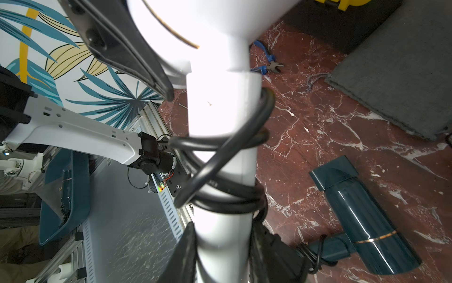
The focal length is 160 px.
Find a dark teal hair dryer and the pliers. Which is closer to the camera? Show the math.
Dark teal hair dryer: at (371, 237), depth ≈ 22.9 cm
Pliers: at (262, 69), depth ≈ 45.5 cm
Depths: 22.9 < 45.5
Closer to the camera: dark teal hair dryer
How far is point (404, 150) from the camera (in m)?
0.286
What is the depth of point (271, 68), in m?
0.445
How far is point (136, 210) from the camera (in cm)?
53.9
